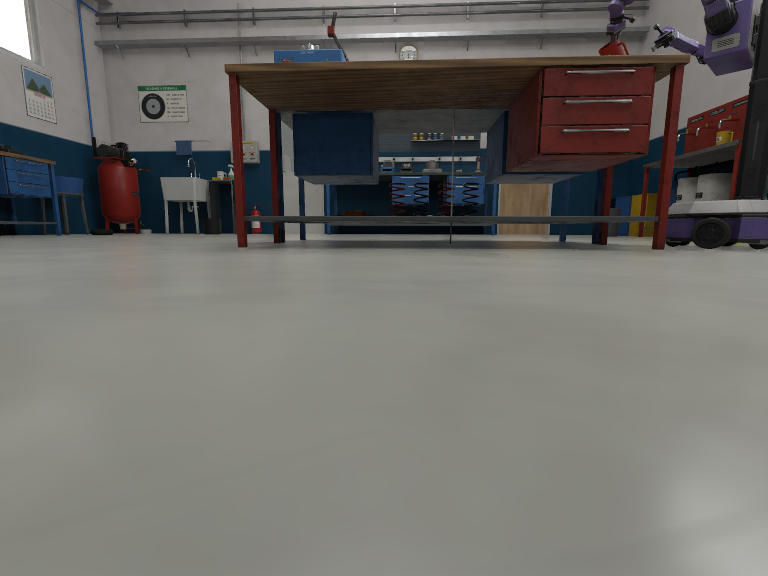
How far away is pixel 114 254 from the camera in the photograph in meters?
1.522

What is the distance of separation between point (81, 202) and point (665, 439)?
6858mm

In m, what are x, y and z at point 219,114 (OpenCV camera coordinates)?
(-2.681, -2.828, 6.387)

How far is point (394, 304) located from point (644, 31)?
7442 millimetres

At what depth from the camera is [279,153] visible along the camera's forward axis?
2638mm

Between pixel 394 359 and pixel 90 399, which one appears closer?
pixel 90 399

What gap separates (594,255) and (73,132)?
7250mm

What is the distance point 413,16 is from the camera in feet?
19.683

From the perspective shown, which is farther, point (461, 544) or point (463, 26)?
point (463, 26)

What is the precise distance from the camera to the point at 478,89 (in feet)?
7.083

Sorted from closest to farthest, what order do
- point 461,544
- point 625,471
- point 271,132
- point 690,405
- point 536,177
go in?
point 461,544, point 625,471, point 690,405, point 271,132, point 536,177

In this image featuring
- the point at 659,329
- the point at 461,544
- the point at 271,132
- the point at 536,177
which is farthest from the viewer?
the point at 536,177

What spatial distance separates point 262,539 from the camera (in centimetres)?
13.2

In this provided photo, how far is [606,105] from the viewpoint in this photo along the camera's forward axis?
1.866 meters

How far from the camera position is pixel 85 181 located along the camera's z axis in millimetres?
6040

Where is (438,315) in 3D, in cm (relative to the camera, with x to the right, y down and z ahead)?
(6.6, 3.3, 47.3)

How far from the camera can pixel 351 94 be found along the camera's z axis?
224.5 cm

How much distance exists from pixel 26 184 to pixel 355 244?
14.512 feet

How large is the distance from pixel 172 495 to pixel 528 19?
7442mm

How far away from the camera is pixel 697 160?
4.269m

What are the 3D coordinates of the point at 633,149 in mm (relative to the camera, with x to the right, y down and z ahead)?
(1203, -668, 1889)

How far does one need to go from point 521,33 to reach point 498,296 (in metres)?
6.692

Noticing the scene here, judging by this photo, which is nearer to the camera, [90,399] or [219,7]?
[90,399]
